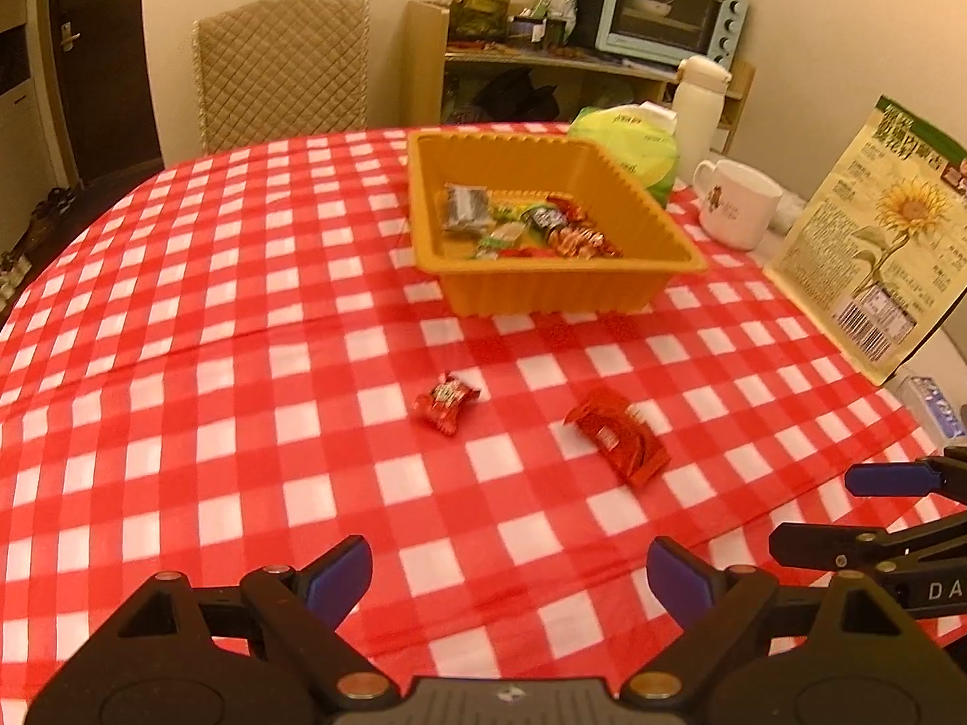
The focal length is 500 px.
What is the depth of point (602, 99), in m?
1.230
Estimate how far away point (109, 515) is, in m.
0.228
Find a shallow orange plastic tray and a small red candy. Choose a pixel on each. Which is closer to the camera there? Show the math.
Shallow orange plastic tray: pixel (513, 166), depth ≈ 49.6 cm
Small red candy: pixel (439, 407), depth ≈ 29.6 cm
Depths: 29.6 < 49.6
Answer: small red candy
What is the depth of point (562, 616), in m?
0.236
